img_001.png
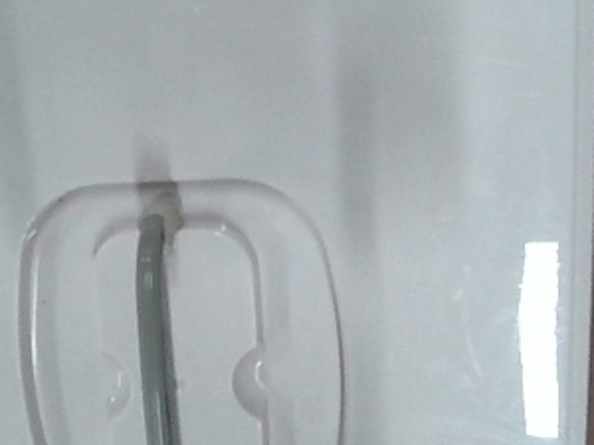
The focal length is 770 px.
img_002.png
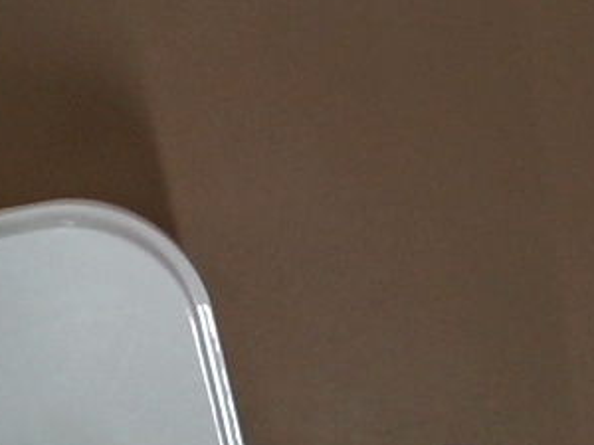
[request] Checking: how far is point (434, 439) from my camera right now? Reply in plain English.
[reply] From the lens, point (434, 439) is about 0.506 m away.
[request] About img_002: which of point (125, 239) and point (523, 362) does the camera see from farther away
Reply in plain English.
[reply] Between point (125, 239) and point (523, 362), the more distant from the lens is point (523, 362).
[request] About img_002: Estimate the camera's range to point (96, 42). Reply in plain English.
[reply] Looking through the camera, point (96, 42) is about 0.435 m away.
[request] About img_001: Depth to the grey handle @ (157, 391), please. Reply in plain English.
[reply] In camera coordinates, the grey handle @ (157, 391) has a depth of 0.216 m.
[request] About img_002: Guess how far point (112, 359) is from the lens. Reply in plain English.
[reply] Point (112, 359) is at a depth of 0.310 m.
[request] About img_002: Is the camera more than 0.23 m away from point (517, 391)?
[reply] Yes.
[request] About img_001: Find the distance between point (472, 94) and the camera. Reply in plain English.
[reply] The estimated depth of point (472, 94) from the camera is 0.205 m.
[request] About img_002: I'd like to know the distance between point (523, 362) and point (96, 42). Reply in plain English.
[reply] The direct distance between point (523, 362) and point (96, 42) works out to 0.334 m.
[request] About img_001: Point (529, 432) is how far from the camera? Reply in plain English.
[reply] Point (529, 432) lies at roughly 0.229 m from the camera.
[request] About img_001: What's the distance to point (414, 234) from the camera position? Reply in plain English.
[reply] The depth of point (414, 234) is 0.215 m.
